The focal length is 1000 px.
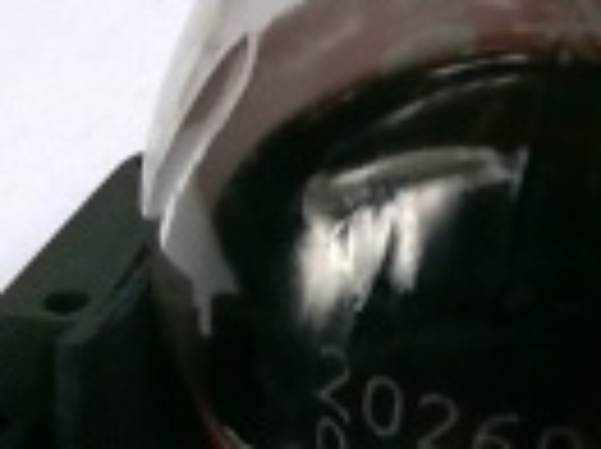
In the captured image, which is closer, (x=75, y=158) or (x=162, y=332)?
(x=162, y=332)

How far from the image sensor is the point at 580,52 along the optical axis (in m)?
0.06

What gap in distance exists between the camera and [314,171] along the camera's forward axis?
0.07m

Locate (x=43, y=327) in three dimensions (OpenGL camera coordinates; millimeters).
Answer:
(-19, -8, -80)

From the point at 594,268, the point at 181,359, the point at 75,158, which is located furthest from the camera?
the point at 75,158

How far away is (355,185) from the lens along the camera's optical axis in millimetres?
68

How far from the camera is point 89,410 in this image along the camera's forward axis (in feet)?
0.26

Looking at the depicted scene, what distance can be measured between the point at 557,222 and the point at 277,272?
0.02 meters

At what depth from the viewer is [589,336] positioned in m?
0.06

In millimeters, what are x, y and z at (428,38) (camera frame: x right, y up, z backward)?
(9, 12, -66)

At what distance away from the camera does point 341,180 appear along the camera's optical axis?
0.07m

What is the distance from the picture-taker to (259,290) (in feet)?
0.24

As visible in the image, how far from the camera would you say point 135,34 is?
11.53 inches

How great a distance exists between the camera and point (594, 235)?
61mm

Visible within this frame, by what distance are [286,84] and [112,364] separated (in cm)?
2.6

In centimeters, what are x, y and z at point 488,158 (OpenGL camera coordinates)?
(1.2, 0.4, -6.4)

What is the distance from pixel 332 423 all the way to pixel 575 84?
0.03 m

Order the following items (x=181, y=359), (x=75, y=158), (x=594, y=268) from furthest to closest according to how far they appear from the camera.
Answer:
1. (x=75, y=158)
2. (x=181, y=359)
3. (x=594, y=268)

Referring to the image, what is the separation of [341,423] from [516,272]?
0.66 inches

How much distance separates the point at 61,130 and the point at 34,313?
0.658ft

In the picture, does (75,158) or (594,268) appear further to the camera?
(75,158)
